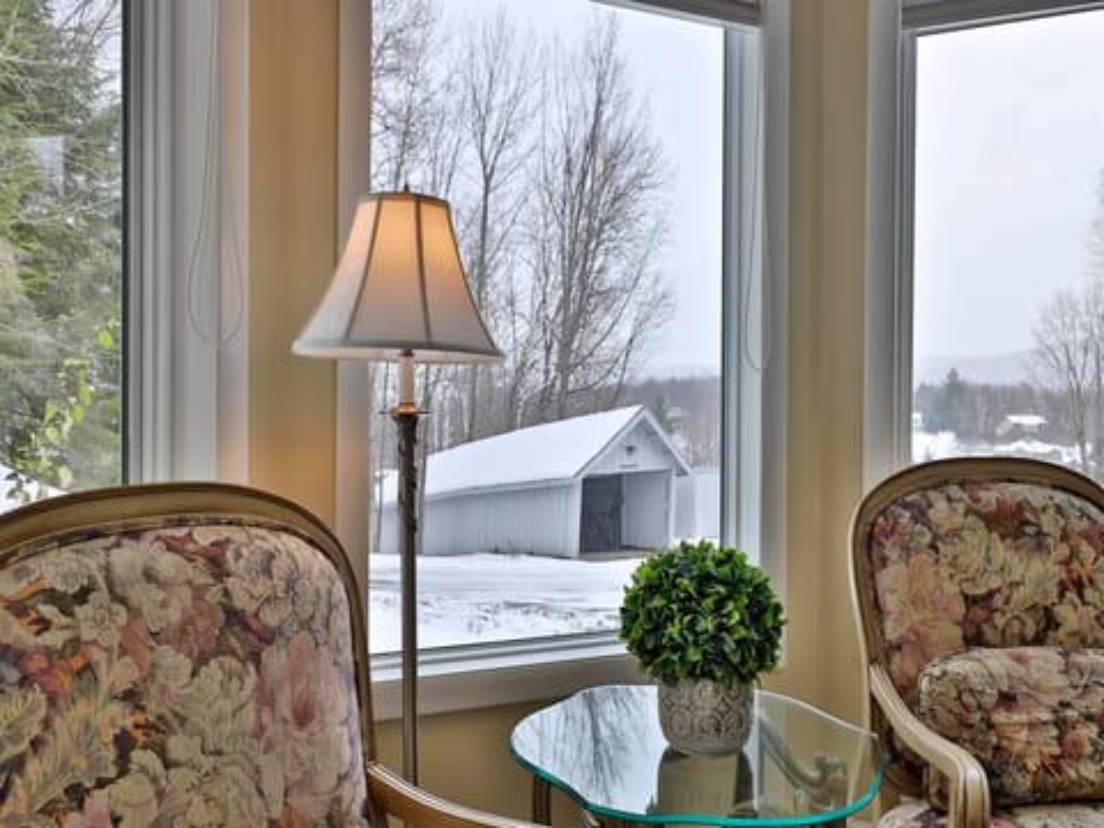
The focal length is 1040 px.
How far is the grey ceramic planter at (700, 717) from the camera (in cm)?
171.5
